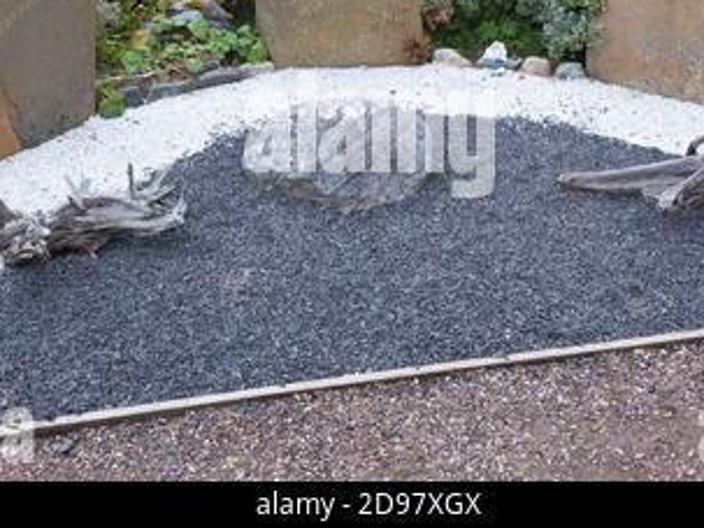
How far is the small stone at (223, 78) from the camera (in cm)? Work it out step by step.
Opposite edges: (196, 81), (243, 72)
Physical span ≈ 27.8 cm
Apparent span = √((243 − 196)² + (81 − 72)²) = 48 px
Focal length ≈ 1080 px
Distance = focal length × physical span / apparent span = 1080 × 27.8 / 48 = 625.5 cm
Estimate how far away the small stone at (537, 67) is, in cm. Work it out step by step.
Opposite edges: (519, 67), (552, 72)
Physical span ≈ 20.1 cm
Apparent span = √((552 − 519)² + (72 − 67)²) = 33 px
Distance = focal length × physical span / apparent span = 1080 × 20.1 / 33 = 657.8 cm
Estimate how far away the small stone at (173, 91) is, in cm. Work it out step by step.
Opposite edges: (147, 95), (194, 83)
Physical span ≈ 26.8 cm
Apparent span = √((194 − 147)² + (95 − 83)²) = 49 px
Distance = focal length × physical span / apparent span = 1080 × 26.8 / 49 = 590.7 cm
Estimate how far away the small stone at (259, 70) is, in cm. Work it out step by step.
Opposite edges: (241, 73), (273, 64)
Physical span ≈ 19.6 cm
Apparent span = √((273 − 241)² + (73 − 64)²) = 33 px
Distance = focal length × physical span / apparent span = 1080 × 19.6 / 33 = 641.5 cm
